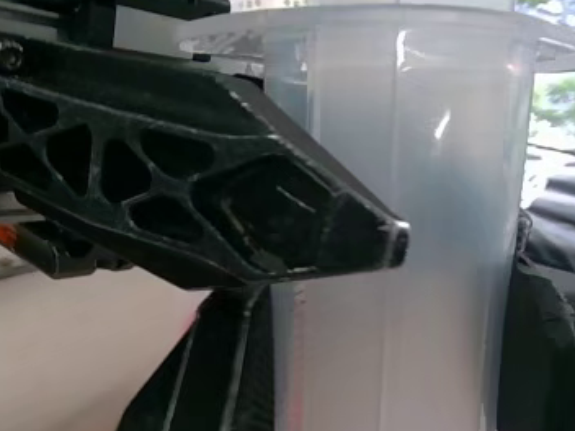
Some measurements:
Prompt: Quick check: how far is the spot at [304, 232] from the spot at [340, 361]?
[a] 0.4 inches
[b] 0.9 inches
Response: [b] 0.9 inches

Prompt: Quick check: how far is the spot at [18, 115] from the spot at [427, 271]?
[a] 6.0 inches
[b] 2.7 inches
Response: [b] 2.7 inches

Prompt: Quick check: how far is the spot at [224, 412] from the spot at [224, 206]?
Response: 1.1 inches.

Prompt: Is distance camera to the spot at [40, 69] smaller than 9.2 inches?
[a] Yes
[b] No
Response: [a] Yes

